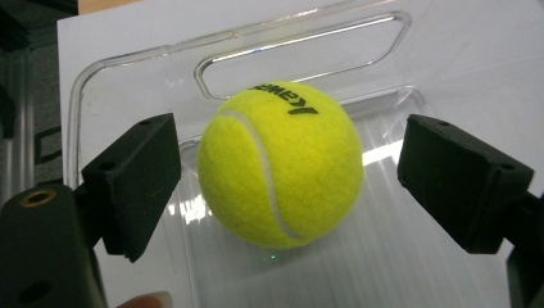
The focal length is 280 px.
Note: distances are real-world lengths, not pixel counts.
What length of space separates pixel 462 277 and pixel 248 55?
0.547 feet

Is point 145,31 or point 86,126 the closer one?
point 86,126

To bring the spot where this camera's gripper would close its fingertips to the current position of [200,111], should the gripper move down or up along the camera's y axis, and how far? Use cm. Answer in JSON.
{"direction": "up", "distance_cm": 2.1}

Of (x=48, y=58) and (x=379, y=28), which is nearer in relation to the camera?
(x=379, y=28)

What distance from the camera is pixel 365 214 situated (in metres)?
0.142

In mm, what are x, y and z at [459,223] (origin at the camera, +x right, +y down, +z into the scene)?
(52, 19, 76)

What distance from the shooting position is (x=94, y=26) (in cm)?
19.2

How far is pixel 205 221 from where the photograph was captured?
143 mm

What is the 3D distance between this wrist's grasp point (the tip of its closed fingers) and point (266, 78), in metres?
0.074

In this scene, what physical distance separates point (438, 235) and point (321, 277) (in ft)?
0.206

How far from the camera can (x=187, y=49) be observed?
17.9 centimetres

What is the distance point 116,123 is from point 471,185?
173 millimetres

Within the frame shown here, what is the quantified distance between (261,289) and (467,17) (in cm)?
20.6

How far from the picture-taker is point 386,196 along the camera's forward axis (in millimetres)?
145

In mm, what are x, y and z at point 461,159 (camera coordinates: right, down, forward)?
(52, 2, 76)

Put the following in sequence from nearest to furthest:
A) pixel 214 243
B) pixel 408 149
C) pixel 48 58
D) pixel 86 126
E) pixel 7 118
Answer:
pixel 408 149 → pixel 214 243 → pixel 86 126 → pixel 7 118 → pixel 48 58

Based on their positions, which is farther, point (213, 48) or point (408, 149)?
point (213, 48)

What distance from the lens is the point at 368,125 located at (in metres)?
0.157

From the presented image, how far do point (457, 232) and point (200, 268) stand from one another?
4.33 inches

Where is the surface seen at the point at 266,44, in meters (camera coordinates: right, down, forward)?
(-0.004, -0.070, 0.177)

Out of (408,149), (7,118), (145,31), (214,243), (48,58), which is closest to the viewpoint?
(408,149)

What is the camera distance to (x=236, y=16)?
0.186 m

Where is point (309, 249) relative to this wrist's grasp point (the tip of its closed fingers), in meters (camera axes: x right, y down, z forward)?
(0.014, 0.052, 0.030)

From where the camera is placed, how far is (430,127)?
8.8 centimetres

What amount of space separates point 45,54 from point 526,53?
1394 millimetres

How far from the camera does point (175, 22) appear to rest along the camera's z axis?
0.618 feet

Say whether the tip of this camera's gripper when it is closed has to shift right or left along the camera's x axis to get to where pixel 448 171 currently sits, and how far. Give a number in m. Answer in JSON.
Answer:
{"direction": "right", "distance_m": 0.047}
